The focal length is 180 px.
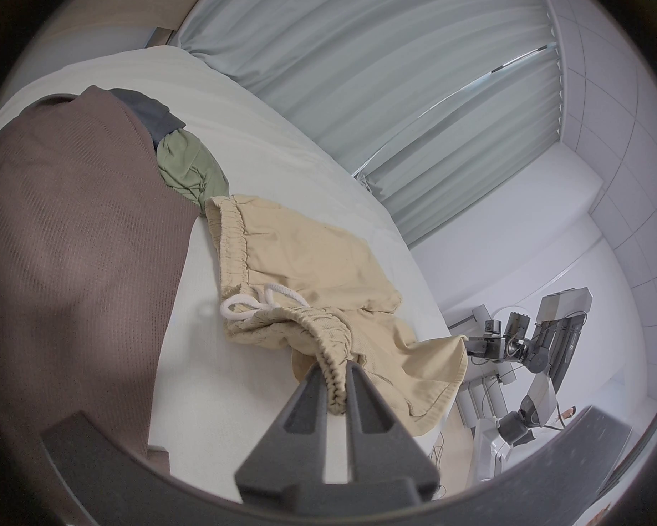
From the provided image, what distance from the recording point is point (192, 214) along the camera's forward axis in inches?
6.85

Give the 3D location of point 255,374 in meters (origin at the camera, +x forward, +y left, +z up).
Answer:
(0.156, 0.071, -0.108)

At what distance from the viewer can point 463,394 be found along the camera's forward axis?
158.5 cm

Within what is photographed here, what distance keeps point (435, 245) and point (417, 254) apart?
0.245m

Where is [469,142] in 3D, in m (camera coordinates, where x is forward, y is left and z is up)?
(1.142, -1.178, 1.024)

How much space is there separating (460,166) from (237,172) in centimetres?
187.8

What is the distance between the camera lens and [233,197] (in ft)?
0.696

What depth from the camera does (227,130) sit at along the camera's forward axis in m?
0.341

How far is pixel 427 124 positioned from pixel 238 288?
154.0cm

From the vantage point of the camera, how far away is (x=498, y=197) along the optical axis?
1.591 metres

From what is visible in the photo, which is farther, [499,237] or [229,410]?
[499,237]

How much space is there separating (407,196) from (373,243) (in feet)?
4.096

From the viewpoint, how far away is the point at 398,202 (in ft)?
5.443

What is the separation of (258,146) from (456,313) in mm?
2680

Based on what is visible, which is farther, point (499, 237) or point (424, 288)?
point (499, 237)

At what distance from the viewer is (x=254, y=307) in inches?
5.68

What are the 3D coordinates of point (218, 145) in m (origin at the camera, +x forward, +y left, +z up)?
(0.291, 0.213, 0.228)

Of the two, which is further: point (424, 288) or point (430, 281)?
point (430, 281)

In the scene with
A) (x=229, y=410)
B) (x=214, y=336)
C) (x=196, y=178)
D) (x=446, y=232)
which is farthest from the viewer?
(x=446, y=232)

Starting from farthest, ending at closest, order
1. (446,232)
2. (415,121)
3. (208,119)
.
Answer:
(446,232) > (415,121) > (208,119)

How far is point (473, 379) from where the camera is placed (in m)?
1.702

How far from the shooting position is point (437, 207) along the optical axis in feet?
5.709

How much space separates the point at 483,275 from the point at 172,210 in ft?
7.849
